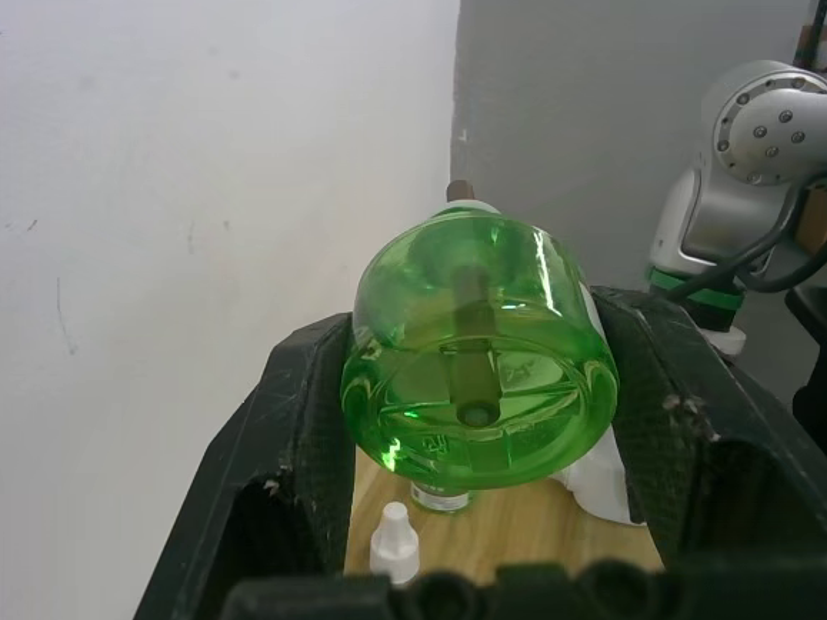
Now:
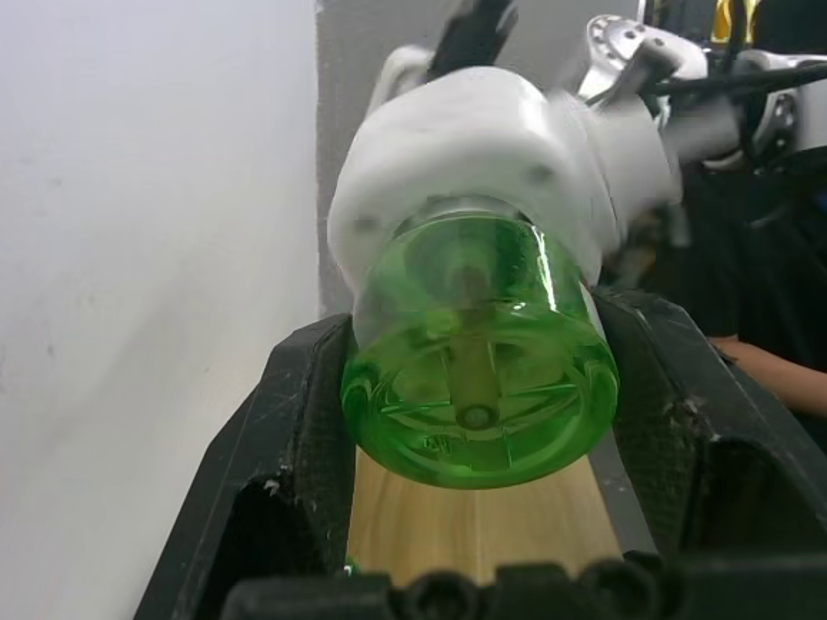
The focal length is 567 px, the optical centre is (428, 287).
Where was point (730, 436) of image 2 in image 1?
on the gripper
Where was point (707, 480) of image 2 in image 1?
on the gripper
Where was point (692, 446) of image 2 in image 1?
on the gripper
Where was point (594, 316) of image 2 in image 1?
on the gripper
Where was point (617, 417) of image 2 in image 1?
on the gripper
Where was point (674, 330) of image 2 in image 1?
on the gripper
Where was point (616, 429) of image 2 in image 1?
on the gripper
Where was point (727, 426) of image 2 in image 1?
on the gripper
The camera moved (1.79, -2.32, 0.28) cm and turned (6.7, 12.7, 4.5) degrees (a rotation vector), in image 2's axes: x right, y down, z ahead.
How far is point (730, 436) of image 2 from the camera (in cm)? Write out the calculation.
Same point in image 1: it moves with the camera, so can't triangulate
Estimated depth: about 6.2 cm
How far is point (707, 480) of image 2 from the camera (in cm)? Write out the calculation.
Same point in image 1: it moves with the camera, so can't triangulate
Estimated depth: about 6.3 cm
